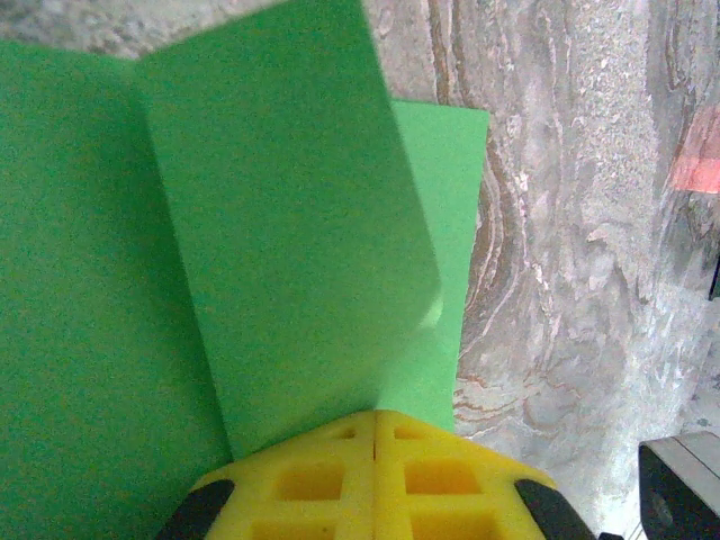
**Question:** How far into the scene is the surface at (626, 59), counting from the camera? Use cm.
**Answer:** approximately 13.5cm

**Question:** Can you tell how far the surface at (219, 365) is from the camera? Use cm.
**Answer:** approximately 6.7cm

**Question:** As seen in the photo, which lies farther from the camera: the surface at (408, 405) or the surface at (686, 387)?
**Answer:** the surface at (686, 387)

